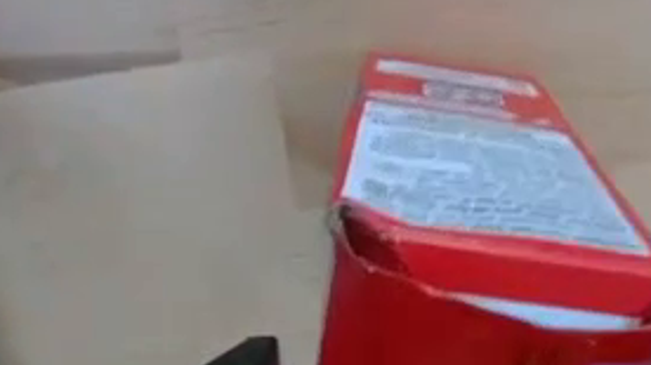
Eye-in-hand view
Give me the range from the camera to point (232, 288). In centimetres, please. 22.7
Give me the range from the camera to point (298, 312). In centimetres, please. 22.8
Give me the range from the camera to point (64, 246). In centimetres, please. 22.7
Give me the range from the camera to point (225, 50). In centimetres, please. 20.6
Give me the range from the camera to point (168, 175). In centimetres, please. 21.8
Give me the range from the camera to point (173, 243). In centimetres, please. 22.4
Say the depth of point (612, 215). In centimetres, please. 9.7
